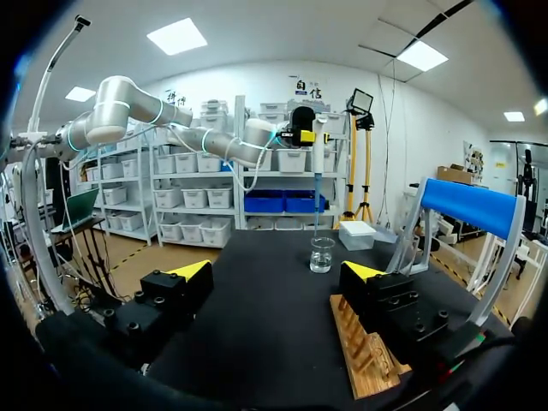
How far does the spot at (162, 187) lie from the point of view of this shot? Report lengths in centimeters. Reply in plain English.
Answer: 239 cm.
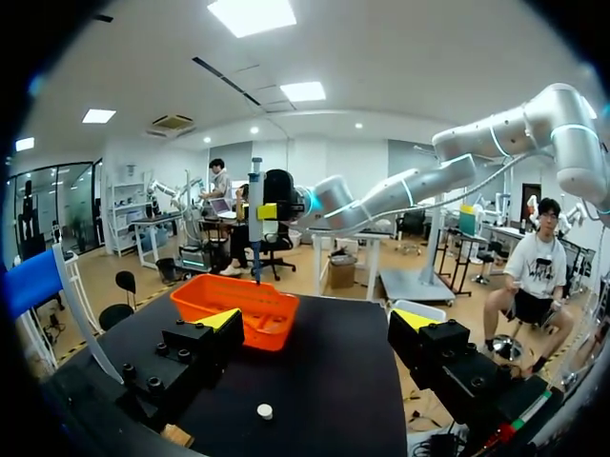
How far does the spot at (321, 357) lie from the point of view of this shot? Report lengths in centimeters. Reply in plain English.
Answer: 36 cm.
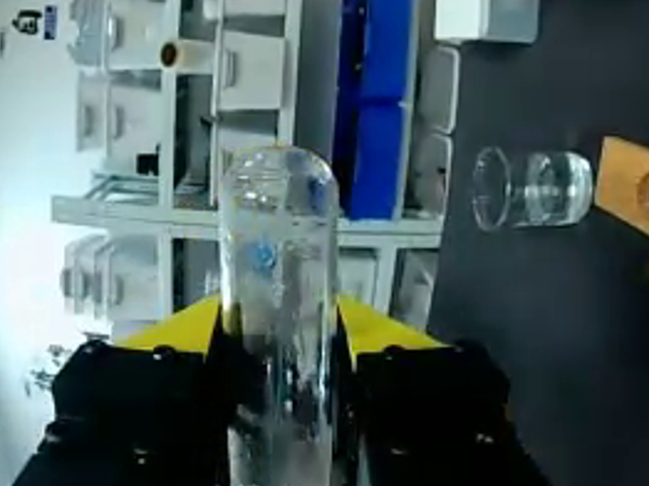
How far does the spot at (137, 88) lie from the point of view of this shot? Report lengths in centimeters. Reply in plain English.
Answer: 177 cm.
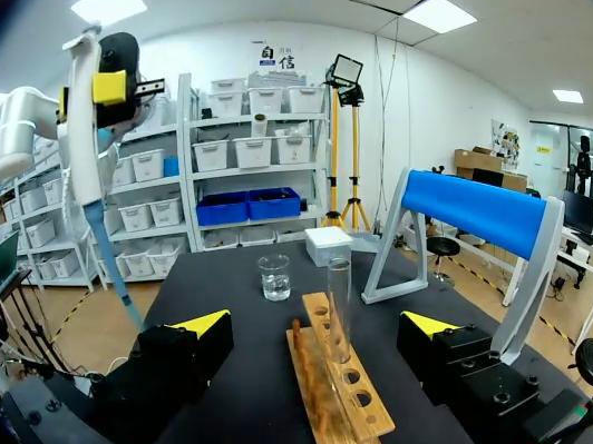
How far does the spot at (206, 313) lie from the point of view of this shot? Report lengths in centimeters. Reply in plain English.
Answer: 44 cm.
